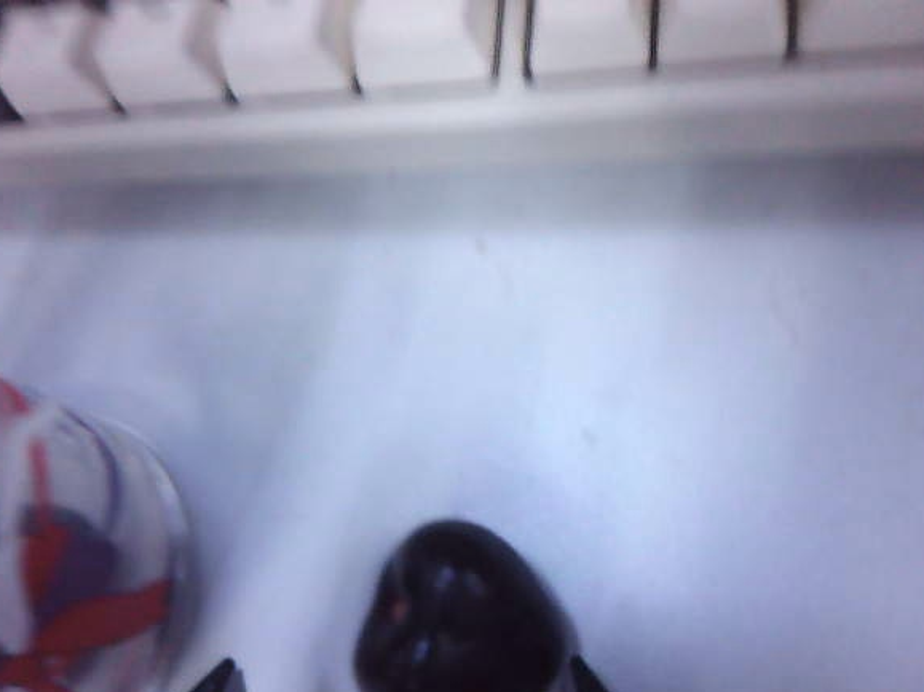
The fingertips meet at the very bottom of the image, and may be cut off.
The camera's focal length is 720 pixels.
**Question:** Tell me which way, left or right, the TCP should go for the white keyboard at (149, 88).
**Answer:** Left

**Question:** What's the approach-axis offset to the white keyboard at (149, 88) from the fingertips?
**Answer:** 73 millimetres

